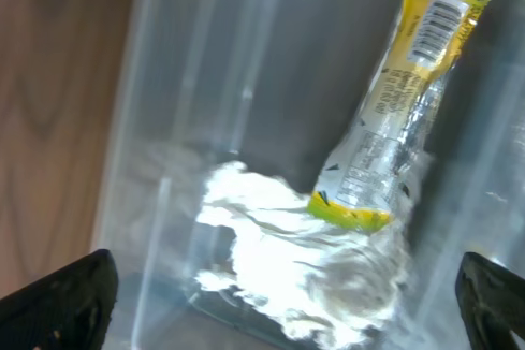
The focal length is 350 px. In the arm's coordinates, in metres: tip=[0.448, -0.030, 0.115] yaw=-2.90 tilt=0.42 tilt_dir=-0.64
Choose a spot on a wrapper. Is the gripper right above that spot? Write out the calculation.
Wrapper: pixel (361, 188)
Spot straight below the gripper: (333, 201)
Offset right in the picture ~ 0.015 m
Offset up in the picture ~ 0.008 m
Picture right, in the arm's axes = (cos(yaw), sin(yaw)) = (cos(-2.90), sin(-2.90)) = (-0.971, -0.239)
Picture up, in the arm's axes = (-sin(yaw), cos(yaw)) = (0.239, -0.971)
Move = offset right * picture right + offset up * picture up = 0.015 * (-0.971, -0.239) + 0.008 * (0.239, -0.971) = (-0.013, -0.011) m
New position = tip + move = (0.448, -0.030) + (-0.013, -0.011) = (0.435, -0.041) m
Distance to move = sqrt((-0.013)**2 + (-0.011)**2) = 0.017 m
Lined up (within 0.02 m)? 0.017 < 0.02, so yes
